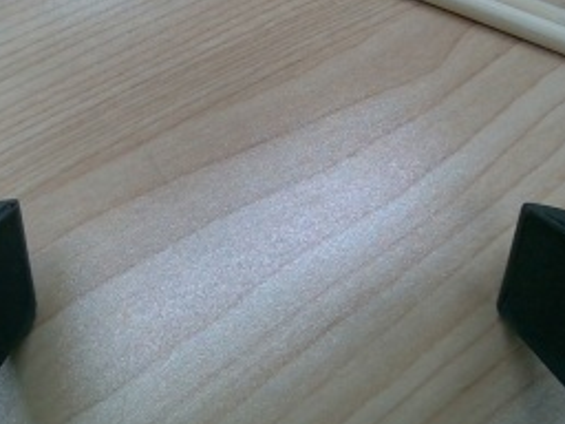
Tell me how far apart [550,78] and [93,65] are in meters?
0.118

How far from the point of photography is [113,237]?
0.329 feet

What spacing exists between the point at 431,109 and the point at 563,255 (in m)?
0.056

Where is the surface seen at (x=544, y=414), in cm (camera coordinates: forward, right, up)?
(9.6, 5.0, -3.9)

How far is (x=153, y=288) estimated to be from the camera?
3.81 inches

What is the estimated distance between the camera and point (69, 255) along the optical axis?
9.8cm

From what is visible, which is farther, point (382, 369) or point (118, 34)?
point (118, 34)

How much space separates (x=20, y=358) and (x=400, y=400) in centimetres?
7.4

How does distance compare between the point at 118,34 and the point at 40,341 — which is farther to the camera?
the point at 118,34

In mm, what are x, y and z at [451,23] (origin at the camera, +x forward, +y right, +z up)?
(136, 45, 51)

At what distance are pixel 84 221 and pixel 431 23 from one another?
0.105 m

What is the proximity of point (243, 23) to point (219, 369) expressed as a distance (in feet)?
0.293

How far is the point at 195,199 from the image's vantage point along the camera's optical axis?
0.348 feet

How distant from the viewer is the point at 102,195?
0.341ft

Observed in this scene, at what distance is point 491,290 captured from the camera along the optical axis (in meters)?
0.105

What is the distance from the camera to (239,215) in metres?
0.106

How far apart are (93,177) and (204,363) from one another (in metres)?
0.048

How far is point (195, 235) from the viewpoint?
0.336ft

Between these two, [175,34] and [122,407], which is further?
[175,34]

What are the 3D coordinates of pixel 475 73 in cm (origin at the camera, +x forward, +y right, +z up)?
(13.0, 4.9, 3.6)

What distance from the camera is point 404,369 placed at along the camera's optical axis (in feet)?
0.315
